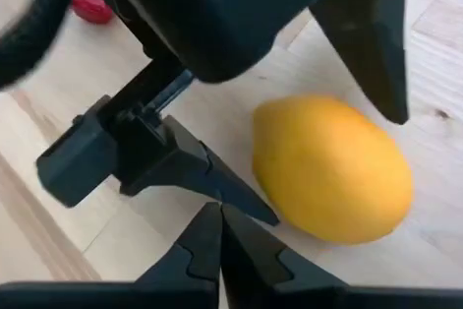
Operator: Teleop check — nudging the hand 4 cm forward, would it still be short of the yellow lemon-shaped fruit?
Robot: no
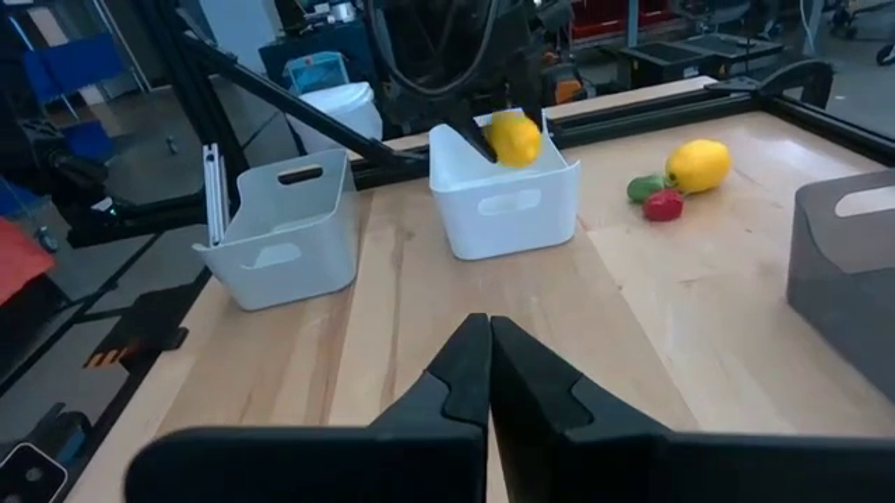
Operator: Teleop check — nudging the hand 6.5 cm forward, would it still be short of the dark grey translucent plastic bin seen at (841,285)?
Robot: yes
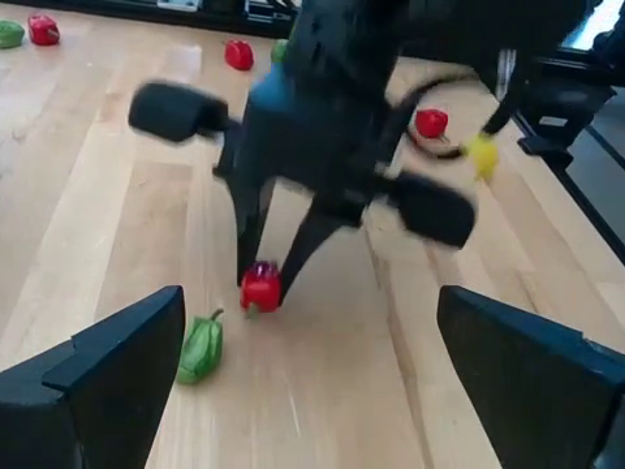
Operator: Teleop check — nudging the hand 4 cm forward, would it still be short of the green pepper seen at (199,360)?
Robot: yes
